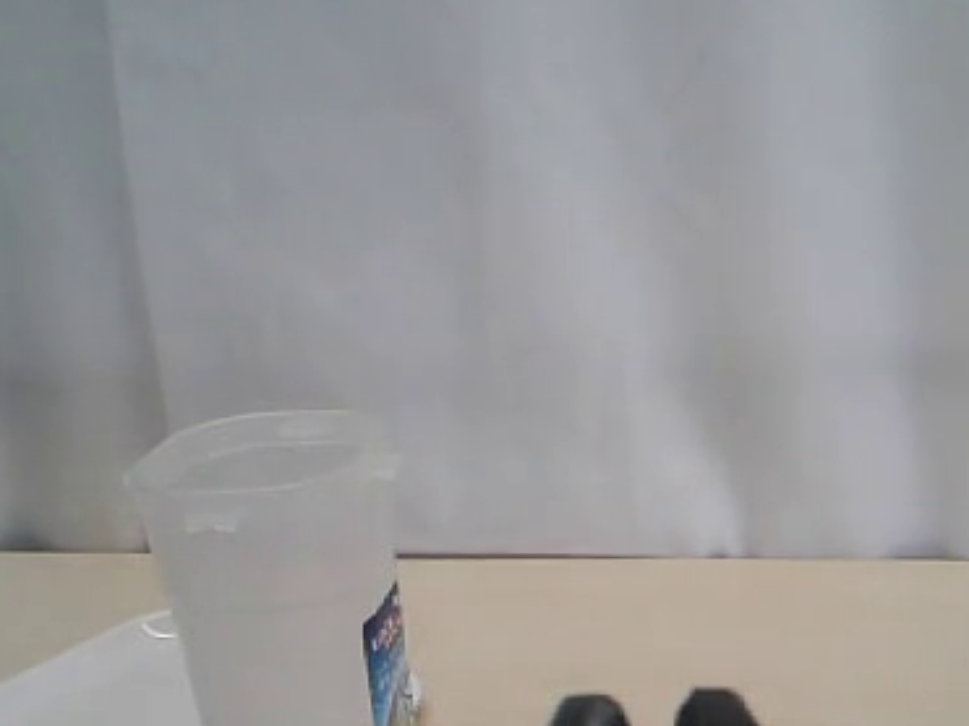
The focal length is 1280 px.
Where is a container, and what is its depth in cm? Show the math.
Position in the image: (265, 505)
Edge pixels: (195, 696), (404, 636)
Size in the image = sqrt((404 - 195)^2 + (696 - 636)^2) = 217 px
Actual size: about 6.9 cm
Distance from the camera = focal length * actual size / size in the image = 1280 * 6.9 / 217 = 40.7 cm
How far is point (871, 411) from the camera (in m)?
0.674
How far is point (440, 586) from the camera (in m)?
0.708
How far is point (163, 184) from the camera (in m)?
0.687
